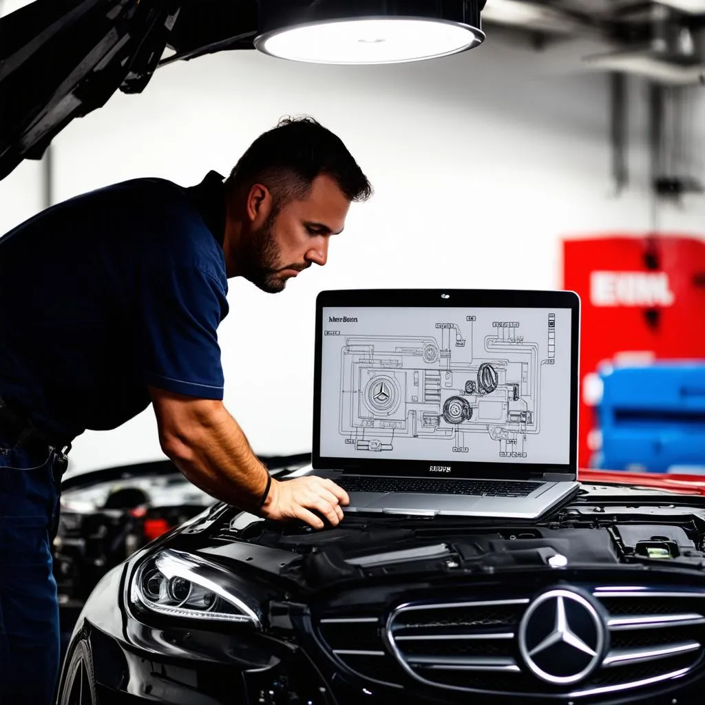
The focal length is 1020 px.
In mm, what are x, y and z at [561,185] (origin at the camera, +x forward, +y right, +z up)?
(7406, 1524, 1218)

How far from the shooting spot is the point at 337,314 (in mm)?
2102

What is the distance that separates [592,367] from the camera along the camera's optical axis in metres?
7.50

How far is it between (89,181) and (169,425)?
3458mm

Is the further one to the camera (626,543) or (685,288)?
(685,288)

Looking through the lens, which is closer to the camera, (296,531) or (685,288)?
(296,531)

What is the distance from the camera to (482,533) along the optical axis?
1654 mm

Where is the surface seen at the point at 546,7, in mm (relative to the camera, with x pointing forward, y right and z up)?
(6449, 1231, 2189)

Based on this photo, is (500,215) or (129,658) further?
(500,215)

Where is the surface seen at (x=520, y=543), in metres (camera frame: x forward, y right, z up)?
(1.59, 0.26, -0.30)

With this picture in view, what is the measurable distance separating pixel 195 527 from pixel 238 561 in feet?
1.00

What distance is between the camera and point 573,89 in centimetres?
759

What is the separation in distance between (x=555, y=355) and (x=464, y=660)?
0.72m

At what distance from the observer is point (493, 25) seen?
7055 mm

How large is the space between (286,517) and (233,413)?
385 cm

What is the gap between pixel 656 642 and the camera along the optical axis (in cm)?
149

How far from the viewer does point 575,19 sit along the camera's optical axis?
22.4ft

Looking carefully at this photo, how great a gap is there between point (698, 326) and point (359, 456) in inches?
257

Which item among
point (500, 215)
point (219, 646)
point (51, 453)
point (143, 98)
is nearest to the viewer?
point (219, 646)

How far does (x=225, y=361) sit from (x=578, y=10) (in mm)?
3486

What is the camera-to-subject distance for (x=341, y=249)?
6.08 metres

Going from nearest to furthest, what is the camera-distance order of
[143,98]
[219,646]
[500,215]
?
[219,646]
[143,98]
[500,215]

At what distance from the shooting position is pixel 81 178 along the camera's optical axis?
193 inches
